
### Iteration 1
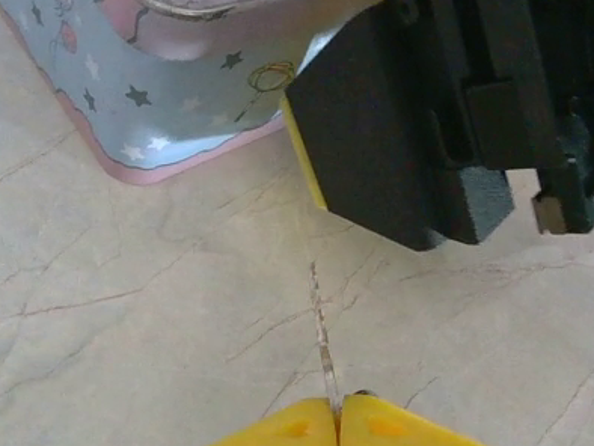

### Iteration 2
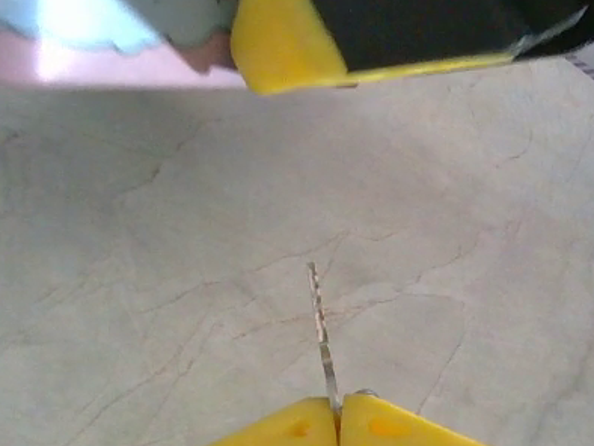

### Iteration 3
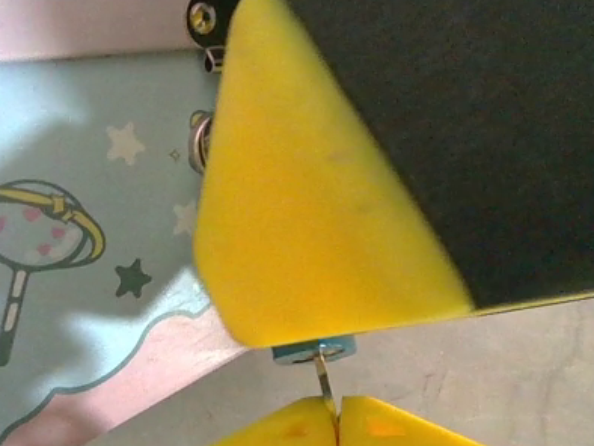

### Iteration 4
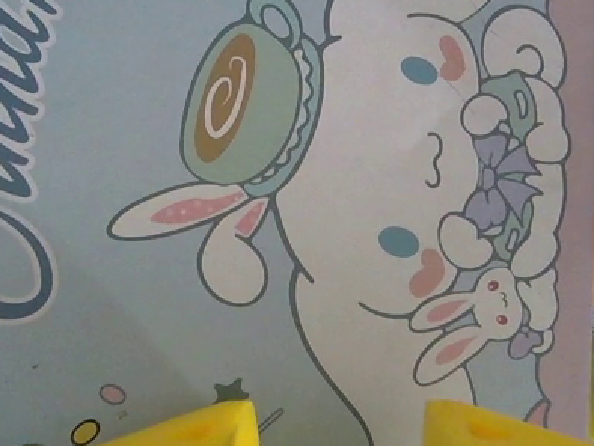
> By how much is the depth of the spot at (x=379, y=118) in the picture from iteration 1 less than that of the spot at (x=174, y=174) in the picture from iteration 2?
11.7 centimeters
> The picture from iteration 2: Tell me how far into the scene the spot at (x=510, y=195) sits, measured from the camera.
34.9 centimeters
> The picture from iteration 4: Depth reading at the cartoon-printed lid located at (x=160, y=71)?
9.8 centimeters
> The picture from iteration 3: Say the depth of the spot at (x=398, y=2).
4.5 centimeters
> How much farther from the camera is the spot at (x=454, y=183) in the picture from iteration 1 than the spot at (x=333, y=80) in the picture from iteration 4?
2.5 centimeters
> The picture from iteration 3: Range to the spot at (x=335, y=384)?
21.6 centimeters
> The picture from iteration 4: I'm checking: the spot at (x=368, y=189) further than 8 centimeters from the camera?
yes
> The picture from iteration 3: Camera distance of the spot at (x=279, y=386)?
20.7 centimeters
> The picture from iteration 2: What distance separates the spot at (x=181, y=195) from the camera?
24.8 centimeters
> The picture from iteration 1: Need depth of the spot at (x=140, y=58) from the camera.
13.8 centimeters
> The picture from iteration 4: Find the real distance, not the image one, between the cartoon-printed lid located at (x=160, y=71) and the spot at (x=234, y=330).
4.4 centimeters
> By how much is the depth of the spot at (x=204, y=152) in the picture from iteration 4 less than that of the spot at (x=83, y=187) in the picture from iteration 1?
8.0 centimeters
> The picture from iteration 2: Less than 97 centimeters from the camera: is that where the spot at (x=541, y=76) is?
yes
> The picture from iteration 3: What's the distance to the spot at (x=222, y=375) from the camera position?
20.1 centimeters
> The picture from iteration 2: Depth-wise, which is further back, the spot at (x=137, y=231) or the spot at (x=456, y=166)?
the spot at (x=456, y=166)
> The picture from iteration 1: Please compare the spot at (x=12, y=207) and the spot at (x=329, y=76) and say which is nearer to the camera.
the spot at (x=329, y=76)
